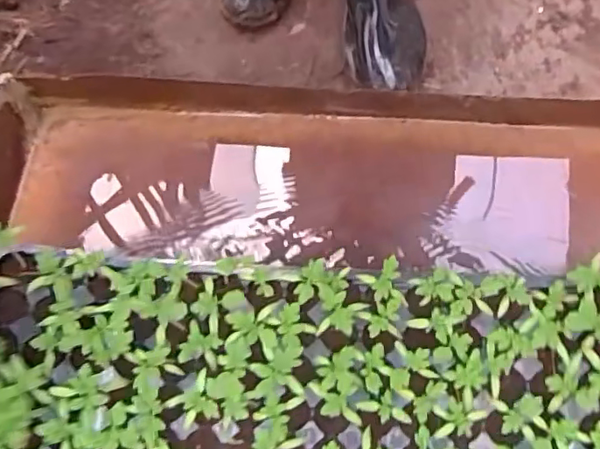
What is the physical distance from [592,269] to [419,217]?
0.185m

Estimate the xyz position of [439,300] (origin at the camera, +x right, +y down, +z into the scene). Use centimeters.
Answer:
(11.5, 6.3, 44.9)

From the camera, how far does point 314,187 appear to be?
58.2 centimetres

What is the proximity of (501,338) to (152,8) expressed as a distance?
54.7 centimetres

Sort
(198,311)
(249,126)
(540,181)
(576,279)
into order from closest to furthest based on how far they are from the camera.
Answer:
(576,279) < (198,311) < (540,181) < (249,126)

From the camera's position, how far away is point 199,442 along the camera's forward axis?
1.584 feet

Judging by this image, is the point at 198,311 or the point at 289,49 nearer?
the point at 198,311

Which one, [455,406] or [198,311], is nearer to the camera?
[455,406]

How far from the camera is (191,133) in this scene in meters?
0.630

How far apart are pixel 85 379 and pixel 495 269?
36.7 centimetres

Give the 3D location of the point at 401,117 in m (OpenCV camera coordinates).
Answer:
(0.106, -0.107, 0.585)

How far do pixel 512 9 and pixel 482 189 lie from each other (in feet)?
0.775

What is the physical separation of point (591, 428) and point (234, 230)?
0.364 m

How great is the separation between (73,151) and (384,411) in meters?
0.441

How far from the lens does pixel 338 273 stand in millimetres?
489

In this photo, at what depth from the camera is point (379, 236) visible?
0.555 metres

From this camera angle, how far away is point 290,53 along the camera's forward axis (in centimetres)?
67.5

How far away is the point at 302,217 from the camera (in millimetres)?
573

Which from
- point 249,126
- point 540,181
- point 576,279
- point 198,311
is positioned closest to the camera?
point 576,279

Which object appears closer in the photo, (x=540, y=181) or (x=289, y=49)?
(x=540, y=181)

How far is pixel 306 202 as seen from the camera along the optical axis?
1.898 feet

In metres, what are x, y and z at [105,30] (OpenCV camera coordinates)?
(-0.214, -0.217, 0.699)

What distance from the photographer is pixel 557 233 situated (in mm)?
538
